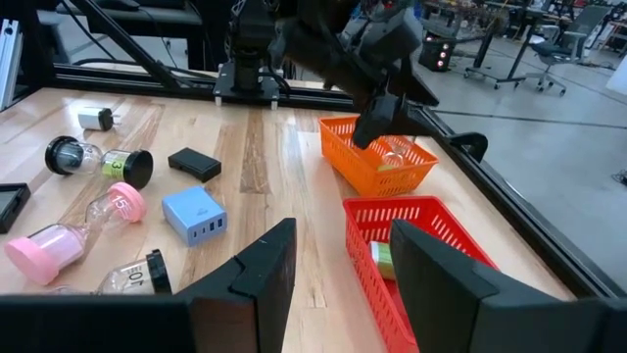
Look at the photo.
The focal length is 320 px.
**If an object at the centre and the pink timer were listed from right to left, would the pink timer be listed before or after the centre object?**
after

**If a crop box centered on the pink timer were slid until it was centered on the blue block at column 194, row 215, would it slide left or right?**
right

